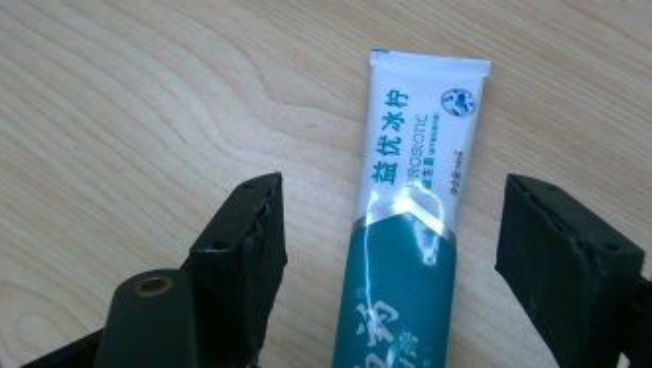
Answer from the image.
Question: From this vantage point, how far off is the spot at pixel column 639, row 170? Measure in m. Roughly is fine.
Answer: 0.15 meters or so.

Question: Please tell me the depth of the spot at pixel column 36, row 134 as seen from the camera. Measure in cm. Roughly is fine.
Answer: I'd estimate 19 centimeters.

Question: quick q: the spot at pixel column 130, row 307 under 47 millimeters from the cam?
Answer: No

